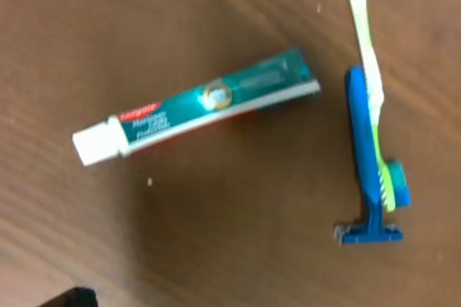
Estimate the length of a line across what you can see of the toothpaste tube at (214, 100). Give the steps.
Real size ≈ 14.1 cm
Edge pixels: (75, 146), (308, 70)
Apparent size = √((308 − 75)² + (146 − 70)²) = 245 px
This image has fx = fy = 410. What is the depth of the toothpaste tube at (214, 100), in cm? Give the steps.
Depth = focal length × real size ÷ apparent size = 410 × 14.1 ÷ 245 = 23.6 cm
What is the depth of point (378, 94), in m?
0.27
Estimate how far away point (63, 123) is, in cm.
21.9
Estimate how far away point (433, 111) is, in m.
0.29
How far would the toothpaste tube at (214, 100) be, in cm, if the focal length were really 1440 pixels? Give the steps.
Depth = focal length × real size ÷ apparent size = 1440 × 14.1 ÷ 245 = 82.9 cm
